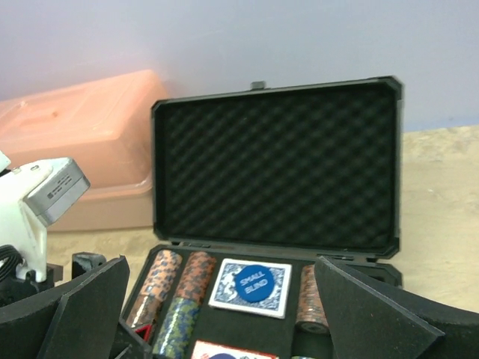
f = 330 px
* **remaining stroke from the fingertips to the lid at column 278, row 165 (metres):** 0.25
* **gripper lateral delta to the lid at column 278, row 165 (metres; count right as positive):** 0.08
